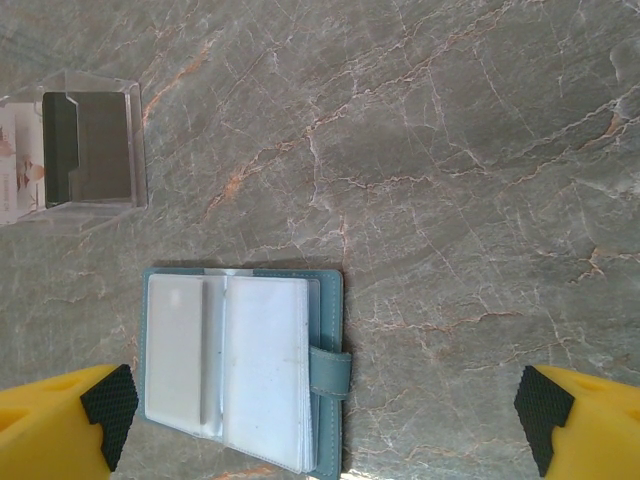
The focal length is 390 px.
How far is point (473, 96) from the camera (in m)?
0.174
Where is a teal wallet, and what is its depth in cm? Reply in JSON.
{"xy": [245, 369], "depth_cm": 21.5}
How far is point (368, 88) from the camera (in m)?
0.202
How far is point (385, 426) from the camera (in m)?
0.184
